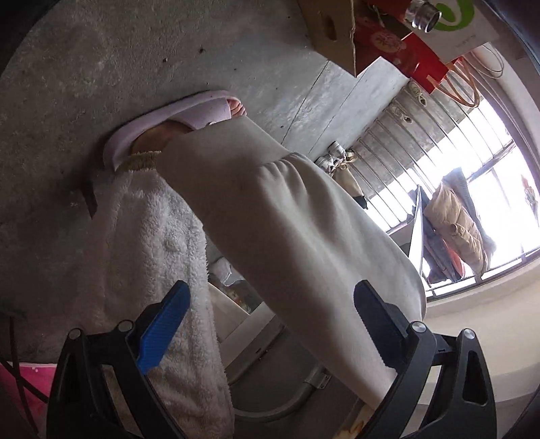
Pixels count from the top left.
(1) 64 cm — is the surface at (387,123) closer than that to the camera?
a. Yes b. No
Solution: b
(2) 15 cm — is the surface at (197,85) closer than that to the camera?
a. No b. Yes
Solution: a
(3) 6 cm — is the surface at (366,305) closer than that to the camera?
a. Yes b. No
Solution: b
